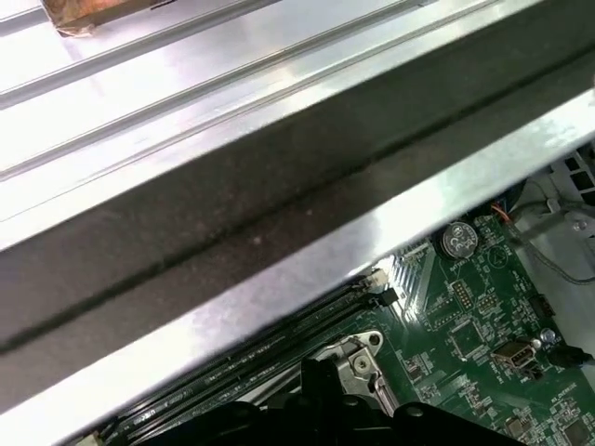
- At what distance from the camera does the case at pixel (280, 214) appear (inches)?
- about 1.5 inches
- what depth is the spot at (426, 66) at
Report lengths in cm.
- about 4.2 centimetres
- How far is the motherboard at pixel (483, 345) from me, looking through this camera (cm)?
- about 19.6 centimetres
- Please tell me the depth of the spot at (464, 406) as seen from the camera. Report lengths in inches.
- about 7.5 inches
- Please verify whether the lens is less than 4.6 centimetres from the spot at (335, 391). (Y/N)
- N
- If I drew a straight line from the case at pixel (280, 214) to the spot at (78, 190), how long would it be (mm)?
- about 197 millimetres
